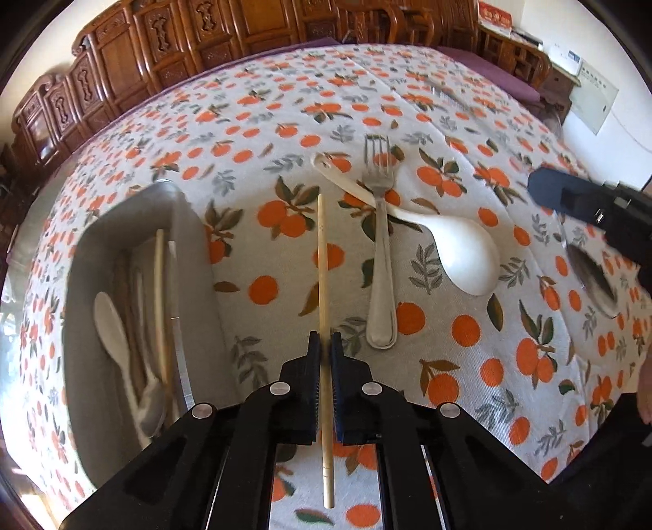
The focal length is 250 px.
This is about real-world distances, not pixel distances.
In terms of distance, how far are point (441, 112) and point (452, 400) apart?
0.33 metres

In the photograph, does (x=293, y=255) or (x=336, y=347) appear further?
(x=293, y=255)

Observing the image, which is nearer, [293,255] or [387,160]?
[293,255]

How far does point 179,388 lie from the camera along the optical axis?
136 millimetres

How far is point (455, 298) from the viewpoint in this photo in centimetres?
15.2

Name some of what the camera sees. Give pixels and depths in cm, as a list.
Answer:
- orange-print desk [469,326]: 14.3 cm
- single wooden chopstick [324,285]: 14.2 cm
- grey utensil holder [196,245]: 15.4 cm
- steel fork [381,261]: 16.6 cm
- white rice paddle [448,241]: 14.7 cm

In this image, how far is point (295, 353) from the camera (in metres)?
0.15

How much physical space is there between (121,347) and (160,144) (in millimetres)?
294

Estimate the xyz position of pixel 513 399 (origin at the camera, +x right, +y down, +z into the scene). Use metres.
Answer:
(0.127, 0.083, 0.119)

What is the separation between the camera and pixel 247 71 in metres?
0.36

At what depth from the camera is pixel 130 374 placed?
5.41 inches

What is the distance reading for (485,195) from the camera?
0.616ft

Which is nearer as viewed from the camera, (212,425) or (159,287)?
(212,425)

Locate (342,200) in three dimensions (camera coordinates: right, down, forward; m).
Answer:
(0.014, -0.060, 0.191)

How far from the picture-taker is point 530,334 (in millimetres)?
135

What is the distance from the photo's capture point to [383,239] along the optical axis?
172mm

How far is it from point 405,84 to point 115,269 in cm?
45.3

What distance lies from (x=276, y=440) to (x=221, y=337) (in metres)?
0.10
